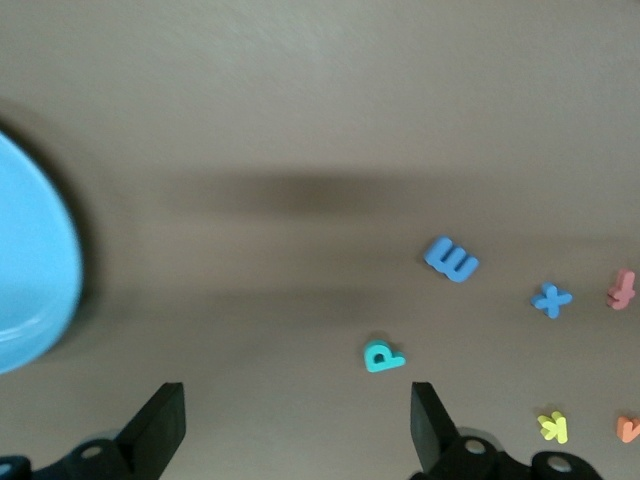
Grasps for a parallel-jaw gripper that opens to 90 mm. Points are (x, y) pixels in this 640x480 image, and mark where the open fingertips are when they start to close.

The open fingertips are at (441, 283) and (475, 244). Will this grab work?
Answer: Yes

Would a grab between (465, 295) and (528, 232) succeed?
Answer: No

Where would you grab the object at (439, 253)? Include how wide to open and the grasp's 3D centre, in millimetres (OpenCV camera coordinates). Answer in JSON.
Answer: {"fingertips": [[429, 281], [468, 235]], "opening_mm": 46, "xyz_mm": [97, 11, 296]}

